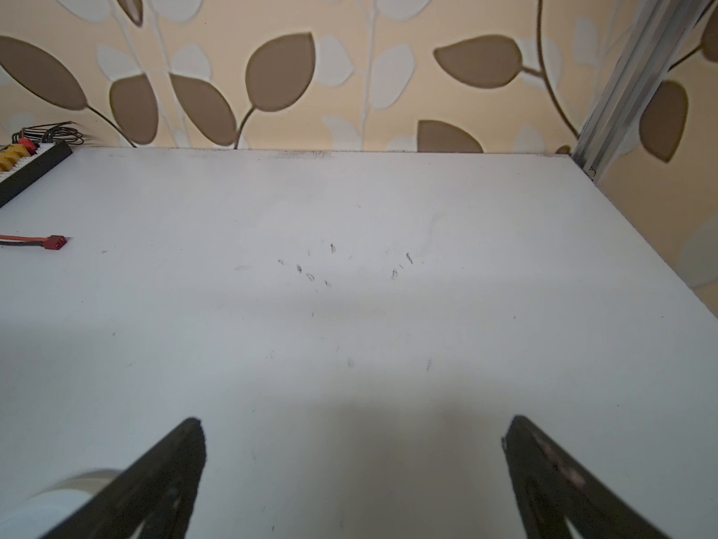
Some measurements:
Input: farther from camera: point [387, 29] than point [254, 500]? Yes or no?
Output: Yes
Input: How far off is point [362, 82] from whoever took this picture in centimeters?
Output: 40.3
Input: How much further from the lens than point [633, 108] is point [156, 162] in centimeters?
Output: 5.9
Input: What is the depth value of point [574, 185] in centimeters?
Output: 37.9
Input: How far apart, point to point, are point [156, 162] and point [362, 82] in centimeters?
Output: 30.1
Input: What's the straight distance from point [254, 500] over to point [387, 29] in centimeters?
Output: 45.2
